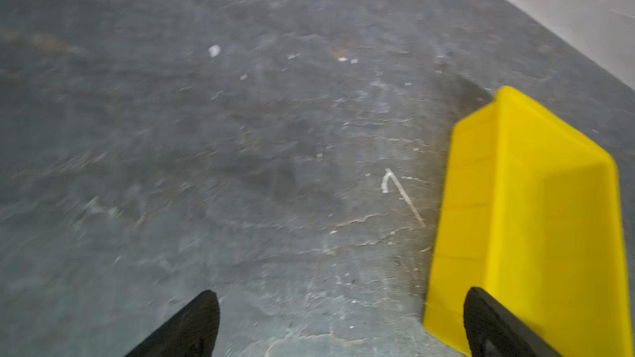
TCP lateral offset to the bin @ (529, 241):
9.5 inches to the right
approach-axis distance from the jaw tips to the bin:
7.2 inches
